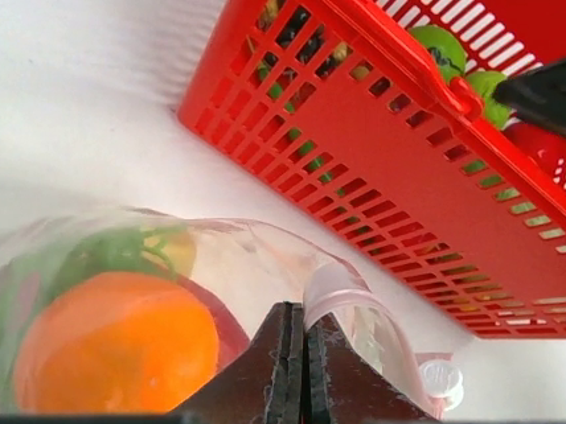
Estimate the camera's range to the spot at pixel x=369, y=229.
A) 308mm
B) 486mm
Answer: B
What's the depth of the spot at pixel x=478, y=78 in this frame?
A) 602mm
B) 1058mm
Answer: A
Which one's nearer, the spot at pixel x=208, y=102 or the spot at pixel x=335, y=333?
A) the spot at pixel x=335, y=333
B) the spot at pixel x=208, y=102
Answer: A
